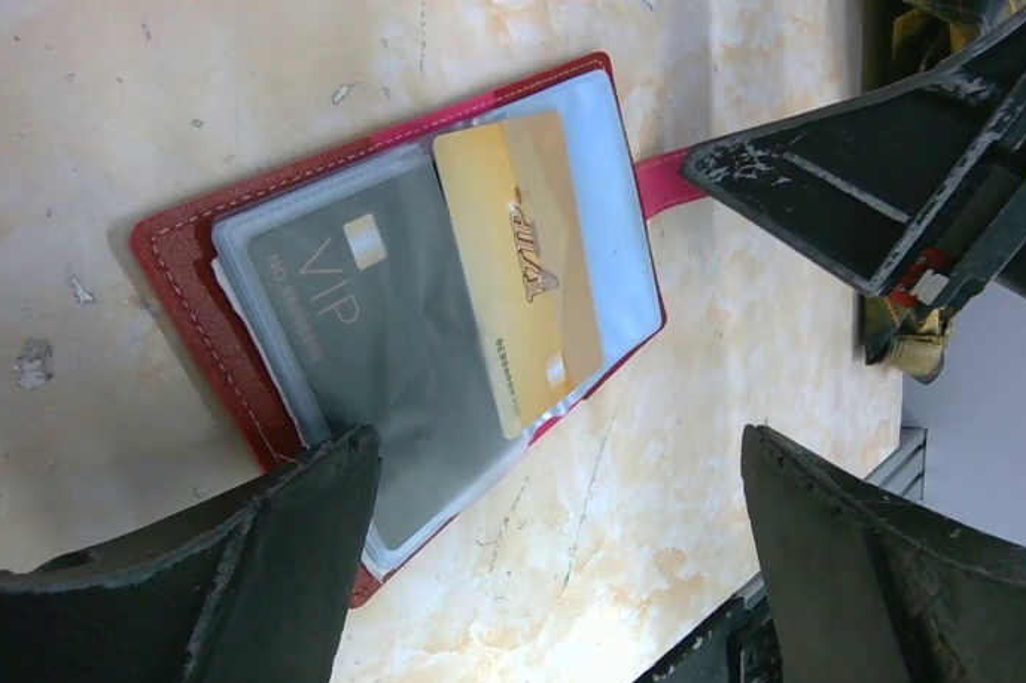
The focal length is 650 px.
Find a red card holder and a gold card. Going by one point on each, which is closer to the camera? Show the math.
Red card holder: at (170, 241), depth ≈ 12.3 cm
Gold card: at (504, 164), depth ≈ 17.6 cm
Comparison: 12.3 < 17.6
Closer to the camera: red card holder
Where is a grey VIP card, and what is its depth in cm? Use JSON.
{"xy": [358, 264], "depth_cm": 14.6}
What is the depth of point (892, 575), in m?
0.08
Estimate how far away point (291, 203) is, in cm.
13.4
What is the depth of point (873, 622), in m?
0.09
